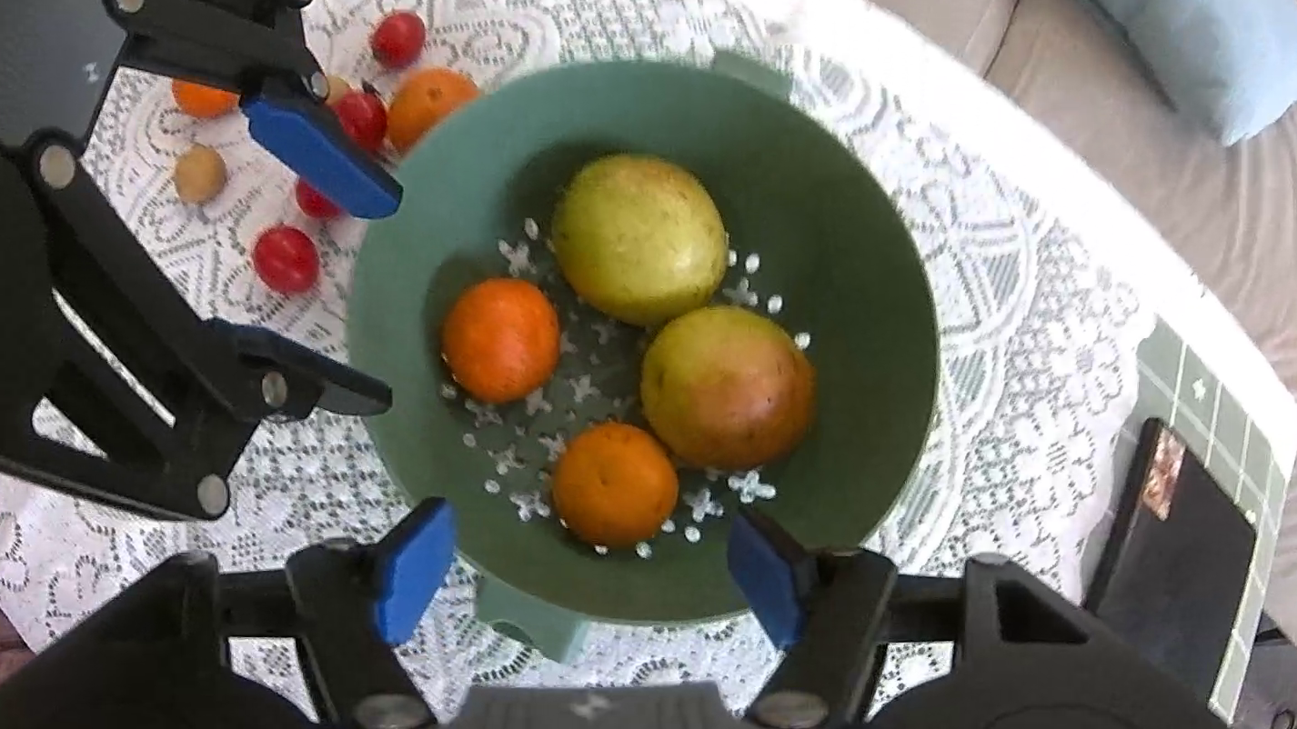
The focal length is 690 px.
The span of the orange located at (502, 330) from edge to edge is 44 millimeters.
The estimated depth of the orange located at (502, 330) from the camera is 243 millimeters.
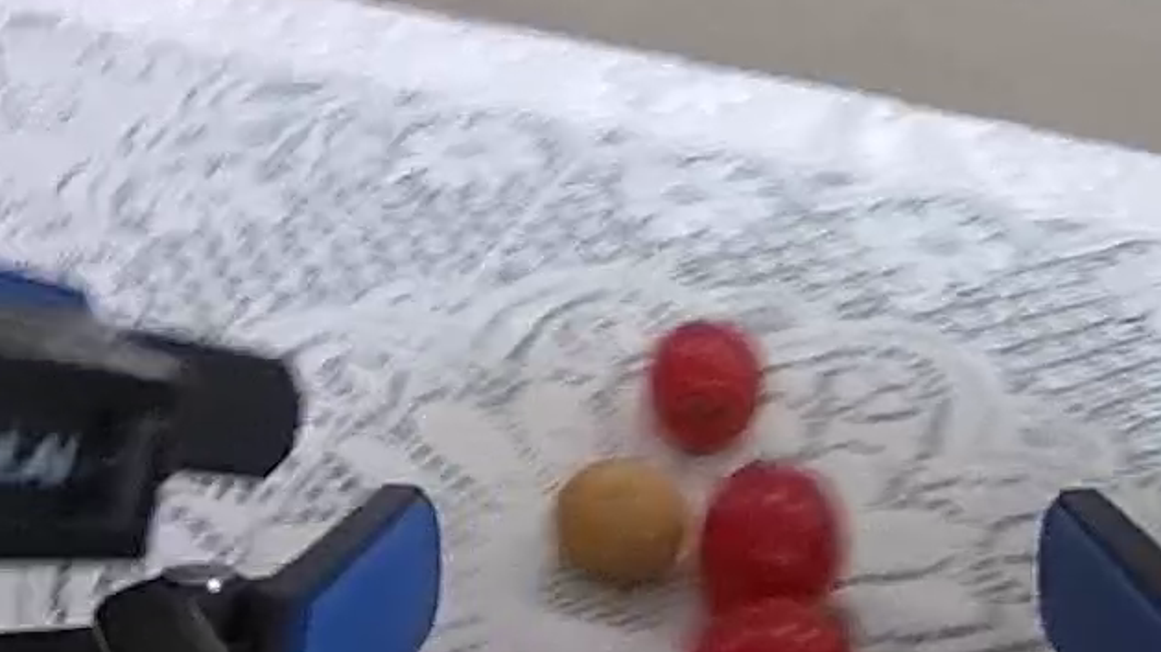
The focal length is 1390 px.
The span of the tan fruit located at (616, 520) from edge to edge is 27 millimeters.
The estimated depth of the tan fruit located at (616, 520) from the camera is 268 millimeters.
